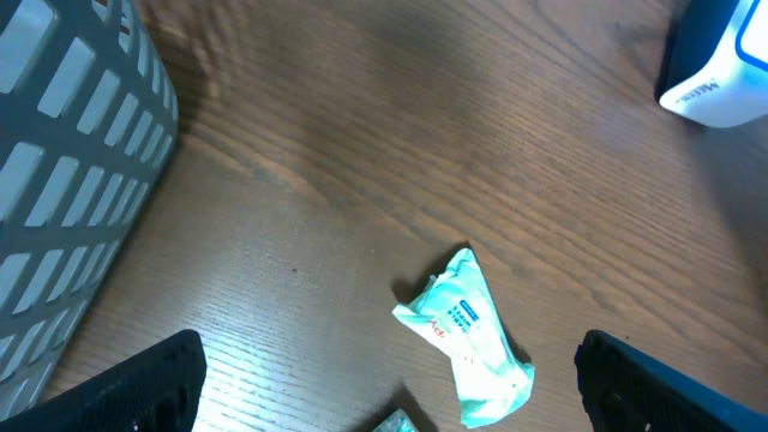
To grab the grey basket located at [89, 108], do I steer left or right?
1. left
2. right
1
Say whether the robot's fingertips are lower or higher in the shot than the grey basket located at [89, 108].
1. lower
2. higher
1
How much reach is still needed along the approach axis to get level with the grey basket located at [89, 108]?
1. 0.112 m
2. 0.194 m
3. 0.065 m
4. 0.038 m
3
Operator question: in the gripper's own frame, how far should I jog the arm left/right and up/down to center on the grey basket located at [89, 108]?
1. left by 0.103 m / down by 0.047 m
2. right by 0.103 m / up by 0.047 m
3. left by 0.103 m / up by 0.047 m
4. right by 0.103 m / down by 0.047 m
3
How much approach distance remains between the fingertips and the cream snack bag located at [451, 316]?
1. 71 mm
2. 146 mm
2
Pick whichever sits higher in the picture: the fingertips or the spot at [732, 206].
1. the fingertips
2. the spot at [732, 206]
2
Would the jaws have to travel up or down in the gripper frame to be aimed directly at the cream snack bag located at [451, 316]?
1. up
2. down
2
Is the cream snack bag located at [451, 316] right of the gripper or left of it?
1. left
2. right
2
